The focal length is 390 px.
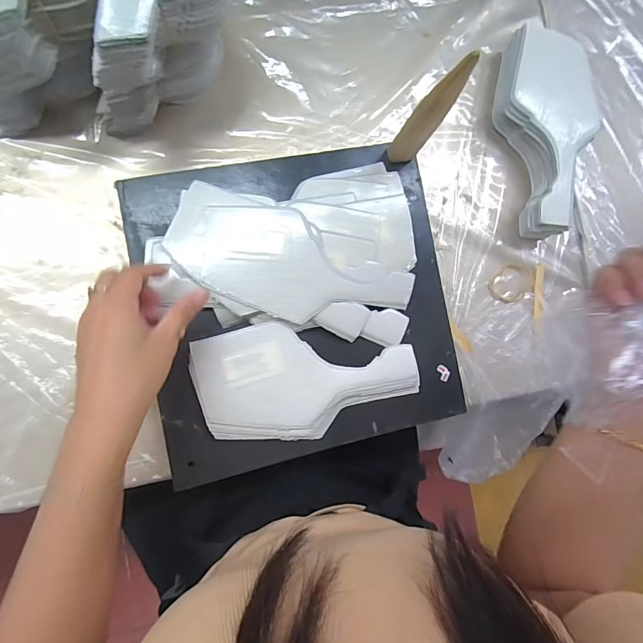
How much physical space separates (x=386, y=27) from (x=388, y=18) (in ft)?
0.033

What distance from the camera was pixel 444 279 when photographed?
17.46 inches

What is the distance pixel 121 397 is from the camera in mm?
271

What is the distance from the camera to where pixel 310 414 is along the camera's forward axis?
0.375m

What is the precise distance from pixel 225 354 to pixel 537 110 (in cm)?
41.5

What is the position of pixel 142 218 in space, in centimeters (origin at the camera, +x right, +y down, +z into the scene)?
(-17.1, -9.9, 37.1)

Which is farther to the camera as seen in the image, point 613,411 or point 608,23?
point 608,23

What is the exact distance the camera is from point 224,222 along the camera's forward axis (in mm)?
363

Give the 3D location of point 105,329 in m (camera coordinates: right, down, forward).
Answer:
(-0.151, 0.005, 0.272)

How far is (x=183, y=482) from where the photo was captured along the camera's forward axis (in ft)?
1.207

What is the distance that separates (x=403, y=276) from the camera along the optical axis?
1.301 feet

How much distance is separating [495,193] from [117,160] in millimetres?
412

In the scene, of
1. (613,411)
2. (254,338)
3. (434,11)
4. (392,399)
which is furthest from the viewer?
(434,11)

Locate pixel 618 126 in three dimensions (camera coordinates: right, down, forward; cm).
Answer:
(36.4, -23.8, 47.6)

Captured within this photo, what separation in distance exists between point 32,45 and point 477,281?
45.7 centimetres

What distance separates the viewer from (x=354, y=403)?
398 millimetres

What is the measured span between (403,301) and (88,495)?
0.312 meters

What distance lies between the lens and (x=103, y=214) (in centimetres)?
38.4

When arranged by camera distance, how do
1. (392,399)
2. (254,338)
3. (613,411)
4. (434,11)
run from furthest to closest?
1. (434,11)
2. (392,399)
3. (254,338)
4. (613,411)

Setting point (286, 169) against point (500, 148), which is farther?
point (500, 148)

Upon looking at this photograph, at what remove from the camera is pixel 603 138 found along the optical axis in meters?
0.461

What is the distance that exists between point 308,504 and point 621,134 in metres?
0.571

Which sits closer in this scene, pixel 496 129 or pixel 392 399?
pixel 392 399
